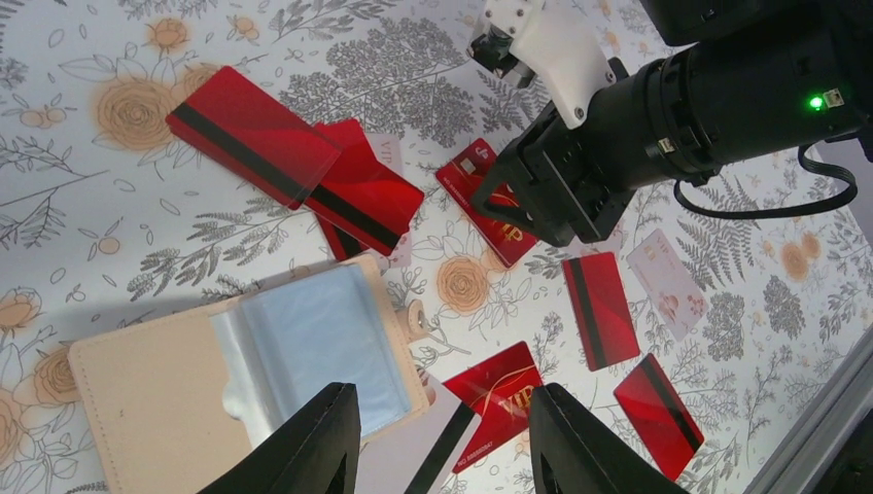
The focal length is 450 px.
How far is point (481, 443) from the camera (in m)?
0.286
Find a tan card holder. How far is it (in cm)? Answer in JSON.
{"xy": [149, 367], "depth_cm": 20.9}
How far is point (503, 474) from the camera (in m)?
0.287
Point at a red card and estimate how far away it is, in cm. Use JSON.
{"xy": [495, 385], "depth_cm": 29.9}
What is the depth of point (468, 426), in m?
0.285
